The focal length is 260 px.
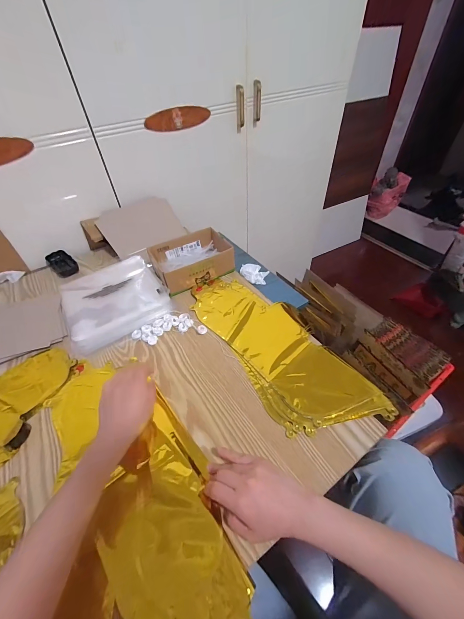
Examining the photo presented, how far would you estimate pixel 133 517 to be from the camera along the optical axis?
33.3 cm

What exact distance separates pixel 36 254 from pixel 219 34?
76.9 centimetres

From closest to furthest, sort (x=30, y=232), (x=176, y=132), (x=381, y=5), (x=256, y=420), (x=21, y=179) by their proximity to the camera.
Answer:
(x=256, y=420)
(x=21, y=179)
(x=30, y=232)
(x=176, y=132)
(x=381, y=5)

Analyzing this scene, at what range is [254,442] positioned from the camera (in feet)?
1.297

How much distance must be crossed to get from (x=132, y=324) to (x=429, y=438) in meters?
0.956

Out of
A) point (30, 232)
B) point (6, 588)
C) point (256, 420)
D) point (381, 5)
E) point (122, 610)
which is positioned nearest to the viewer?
point (6, 588)

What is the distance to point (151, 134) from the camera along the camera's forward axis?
715 millimetres

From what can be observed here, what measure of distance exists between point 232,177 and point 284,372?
2.421 ft

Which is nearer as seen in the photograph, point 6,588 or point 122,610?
point 6,588

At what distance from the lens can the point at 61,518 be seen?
273mm

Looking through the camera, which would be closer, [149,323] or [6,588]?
[6,588]

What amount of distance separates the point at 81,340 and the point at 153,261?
0.785 feet

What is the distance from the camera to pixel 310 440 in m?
0.393

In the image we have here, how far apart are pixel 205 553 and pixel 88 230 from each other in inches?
29.40

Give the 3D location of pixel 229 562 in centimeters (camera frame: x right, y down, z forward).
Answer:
(-0.3, 28.9, 29.8)

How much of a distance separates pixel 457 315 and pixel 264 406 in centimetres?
181.8

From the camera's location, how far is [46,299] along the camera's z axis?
642 mm

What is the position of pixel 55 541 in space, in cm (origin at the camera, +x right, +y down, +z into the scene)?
(-17.9, 23.5, 26.3)

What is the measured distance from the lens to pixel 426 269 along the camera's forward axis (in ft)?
5.966

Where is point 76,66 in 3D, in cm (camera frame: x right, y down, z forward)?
(-34.4, -53.8, 57.6)

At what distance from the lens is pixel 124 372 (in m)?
0.400

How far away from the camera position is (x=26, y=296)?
65.4 centimetres

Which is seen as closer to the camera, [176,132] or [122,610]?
[122,610]
